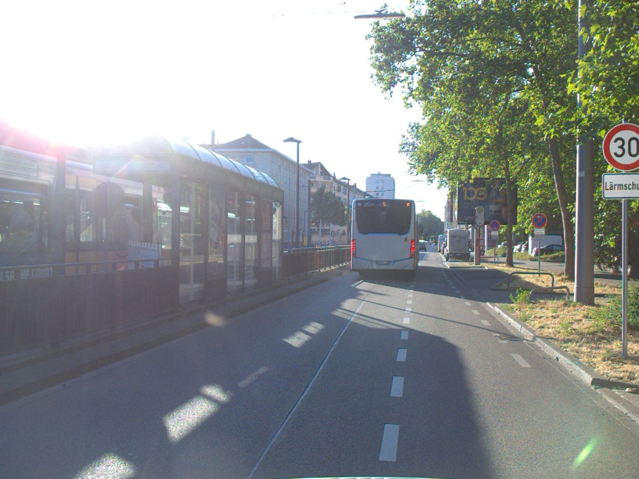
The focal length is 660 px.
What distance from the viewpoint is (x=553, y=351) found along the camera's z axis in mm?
9303

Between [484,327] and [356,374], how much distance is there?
500 cm

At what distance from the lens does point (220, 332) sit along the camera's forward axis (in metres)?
10.5

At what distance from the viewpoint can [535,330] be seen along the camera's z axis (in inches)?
429

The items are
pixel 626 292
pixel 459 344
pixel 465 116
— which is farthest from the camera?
pixel 465 116

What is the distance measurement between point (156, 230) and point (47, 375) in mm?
10604

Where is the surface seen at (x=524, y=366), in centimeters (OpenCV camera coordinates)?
(256, 152, 813)

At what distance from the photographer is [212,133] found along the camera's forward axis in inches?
1787

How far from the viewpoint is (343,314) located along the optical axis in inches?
530

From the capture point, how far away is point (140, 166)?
11.5 m

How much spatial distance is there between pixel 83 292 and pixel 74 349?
0.79 metres

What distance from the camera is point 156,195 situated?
666 inches

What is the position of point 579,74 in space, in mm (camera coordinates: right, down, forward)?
(4259, -2573, 10561)

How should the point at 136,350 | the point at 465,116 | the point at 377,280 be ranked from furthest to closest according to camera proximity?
the point at 465,116 → the point at 377,280 → the point at 136,350

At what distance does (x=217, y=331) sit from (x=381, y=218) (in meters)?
15.1

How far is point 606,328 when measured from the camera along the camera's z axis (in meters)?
10.3

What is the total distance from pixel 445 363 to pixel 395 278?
18.5 m

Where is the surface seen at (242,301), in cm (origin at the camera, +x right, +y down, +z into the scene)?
(-166, 129, 1423)

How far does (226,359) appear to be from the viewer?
836cm

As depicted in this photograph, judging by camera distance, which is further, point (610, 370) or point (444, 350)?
point (444, 350)

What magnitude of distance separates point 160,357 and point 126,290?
5.04ft

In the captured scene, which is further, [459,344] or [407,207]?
[407,207]

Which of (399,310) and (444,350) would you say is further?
(399,310)
